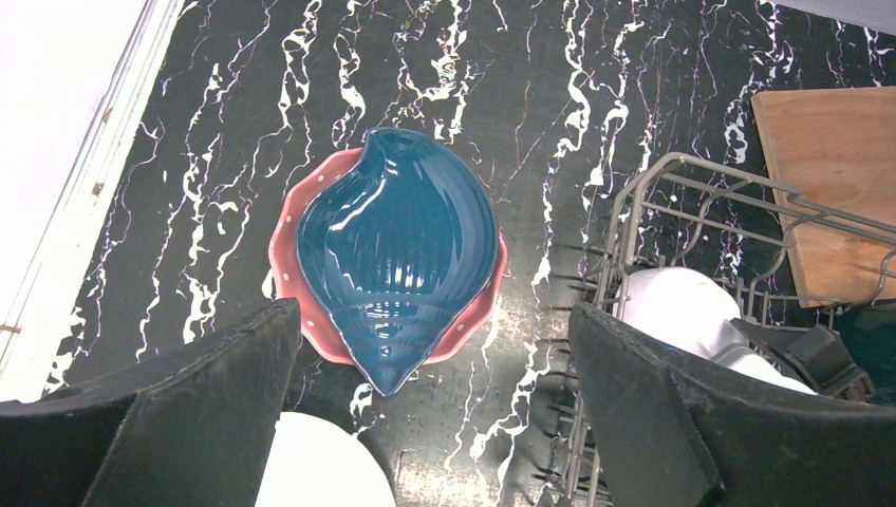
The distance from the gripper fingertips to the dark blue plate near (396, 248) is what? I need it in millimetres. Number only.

217

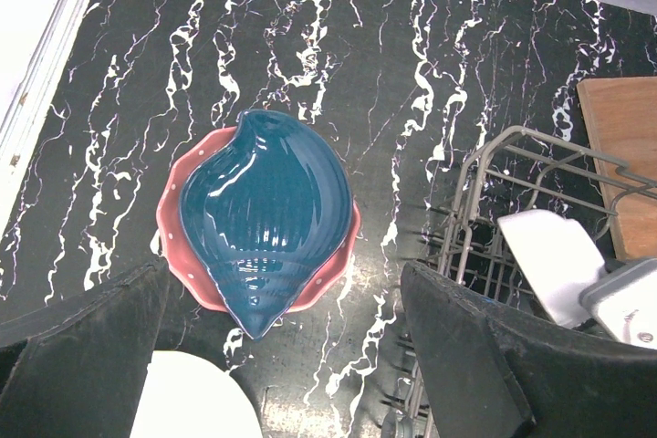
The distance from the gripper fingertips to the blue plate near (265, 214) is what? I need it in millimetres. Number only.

219

